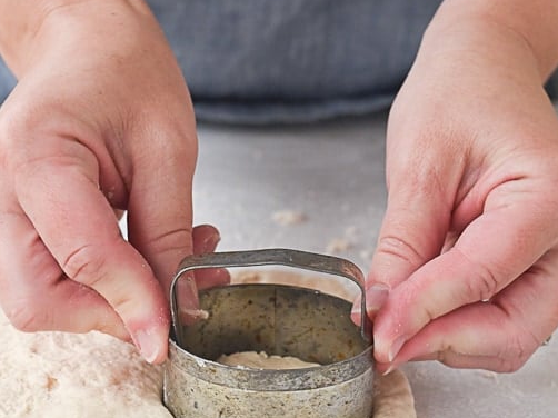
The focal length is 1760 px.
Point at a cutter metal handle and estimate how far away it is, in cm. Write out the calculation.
Position in the image: (268, 261)
Endpoints: (175, 275), (359, 268)
Size in the image = √((359 − 175)² + (275 − 268)²) = 184 px
Real size ≈ 5.6 cm
Distance = focal length × real size ÷ size in the image = 1760 × 5.6 ÷ 184 = 53.6 cm
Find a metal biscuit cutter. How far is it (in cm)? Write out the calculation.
Position in the image: (275, 335)
Endpoints: (170, 341), (372, 370)
Size in the image = √((372 − 170)² + (370 − 341)²) = 204 px
Real size ≈ 6.4 cm
Distance = focal length × real size ÷ size in the image = 1760 × 6.4 ÷ 204 = 55.2 cm
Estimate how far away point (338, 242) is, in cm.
70.8
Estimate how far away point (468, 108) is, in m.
0.565
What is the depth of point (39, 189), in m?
0.529
